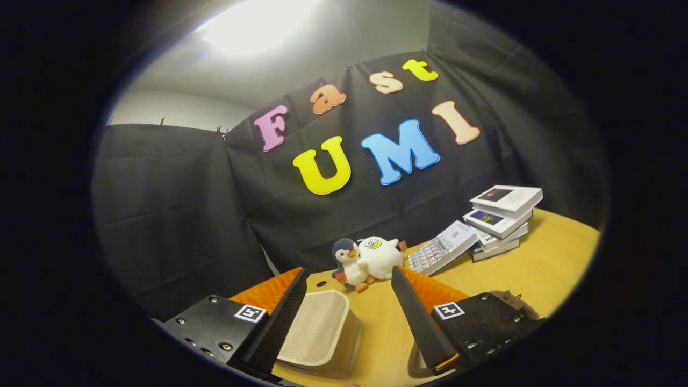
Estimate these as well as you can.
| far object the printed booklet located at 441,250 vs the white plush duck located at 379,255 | the white plush duck |
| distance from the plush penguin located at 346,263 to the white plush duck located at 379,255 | 12.1 centimetres |
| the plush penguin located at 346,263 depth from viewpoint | 60.0 centimetres |
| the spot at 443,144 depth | 77.7 centimetres |
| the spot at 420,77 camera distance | 73.8 centimetres |
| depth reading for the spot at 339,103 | 90.2 centimetres |
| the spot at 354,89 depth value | 86.9 centimetres |
